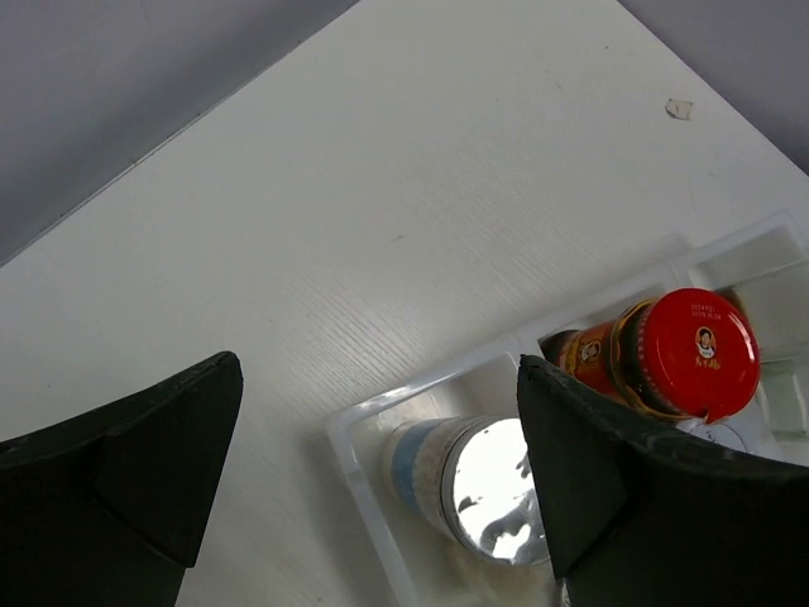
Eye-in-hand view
### The red-capped jar at column 689, row 354, left of the hand or right of it?
right

### find the forward offset of the red-capped jar at column 689, row 354 from the fingertips along the gripper's pointing direction
around 2.1 in

